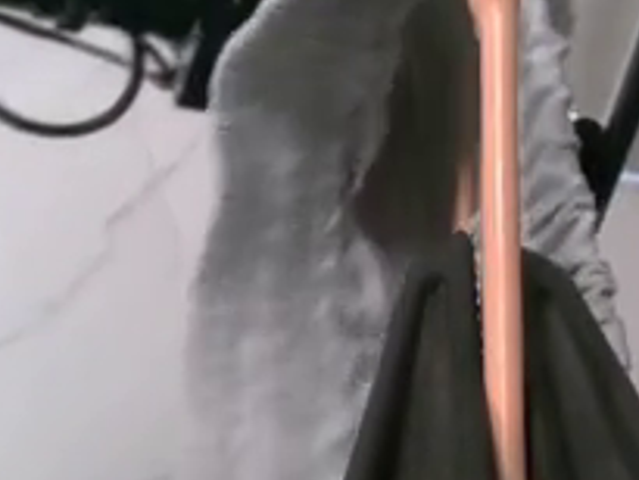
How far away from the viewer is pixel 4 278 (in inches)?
59.06

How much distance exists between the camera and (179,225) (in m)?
1.61

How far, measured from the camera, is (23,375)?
54.87 inches

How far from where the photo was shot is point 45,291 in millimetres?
1494

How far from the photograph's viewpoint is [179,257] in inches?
61.75

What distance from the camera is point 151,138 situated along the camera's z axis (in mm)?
1739
